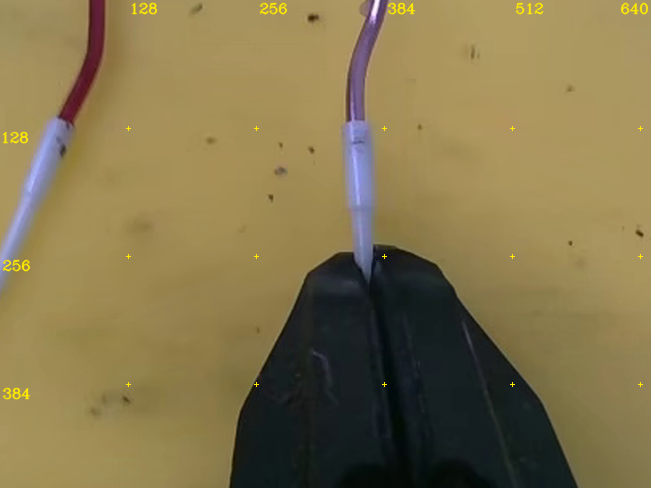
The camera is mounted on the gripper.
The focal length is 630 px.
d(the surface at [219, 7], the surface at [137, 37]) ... 1.8cm
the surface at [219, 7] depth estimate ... 12.4cm
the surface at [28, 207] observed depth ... 11.0cm
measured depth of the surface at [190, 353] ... 10.6cm
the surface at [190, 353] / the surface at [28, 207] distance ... 3.9cm
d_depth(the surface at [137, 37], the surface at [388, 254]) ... 2.0cm
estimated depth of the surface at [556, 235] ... 11.6cm
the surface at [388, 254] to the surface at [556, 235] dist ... 3.6cm
